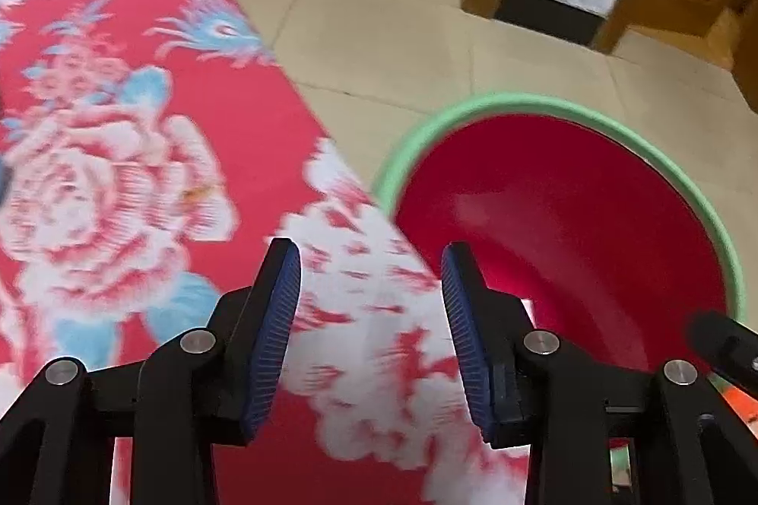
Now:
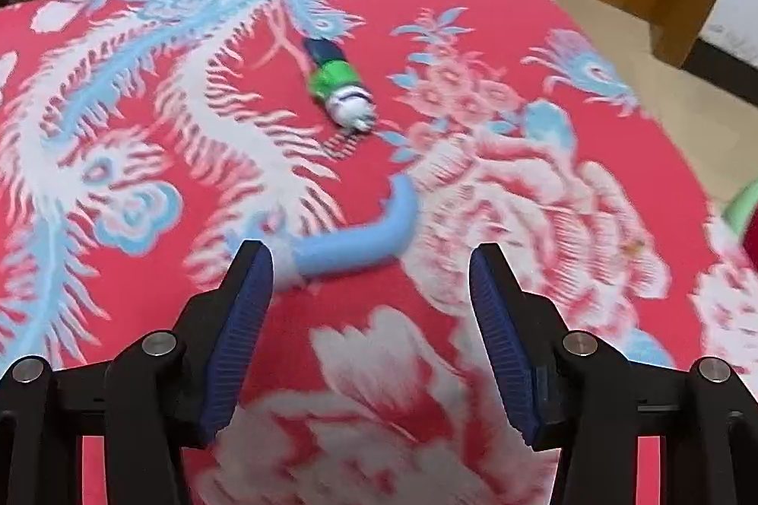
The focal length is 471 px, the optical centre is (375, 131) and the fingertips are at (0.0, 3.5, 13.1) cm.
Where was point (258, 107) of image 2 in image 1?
out of view
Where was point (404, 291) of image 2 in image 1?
out of view
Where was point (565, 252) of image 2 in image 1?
[124, 202]
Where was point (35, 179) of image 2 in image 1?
out of view
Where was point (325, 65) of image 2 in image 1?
out of view
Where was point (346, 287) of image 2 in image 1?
out of view
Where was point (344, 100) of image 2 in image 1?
out of view
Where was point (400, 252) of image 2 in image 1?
out of view
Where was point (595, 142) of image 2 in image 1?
[193, 97]
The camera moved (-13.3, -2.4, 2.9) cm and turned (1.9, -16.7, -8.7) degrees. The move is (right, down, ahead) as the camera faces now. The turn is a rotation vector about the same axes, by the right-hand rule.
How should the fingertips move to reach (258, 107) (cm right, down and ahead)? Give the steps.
Match in image 1: out of view, so can't triangulate
Estimated depth ≈ 21.4 cm
Right of the camera = (x − centre x) × depth / focal length = (258 − 375) × 21.4 / 471 = -5.3 cm
Down from the camera = (y − centre y) × depth / focal length = (107 − 131) × 21.4 / 471 = -1.1 cm
Offset = (right, down, depth) − fingertips = (-5.3, -1.1, 21.4) − (0.0, 3.5, 13.1) = (-5.3, -4.6, 8.3) cm
Between the fingers? no
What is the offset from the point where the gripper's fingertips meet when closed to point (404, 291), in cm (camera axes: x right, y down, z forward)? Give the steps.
Match in image 1: out of view, so can't triangulate
Estimated depth ≈ 16.0 cm
Right of the camera ≈ 1.0 cm
Down from the camera ≈ 5.7 cm
Offset = (right, down, depth) − fingertips = (1.0, 5.7, 16.0) − (0.0, 3.5, 13.1) = (1.0, 2.2, 2.9) cm
Between the fingers? no
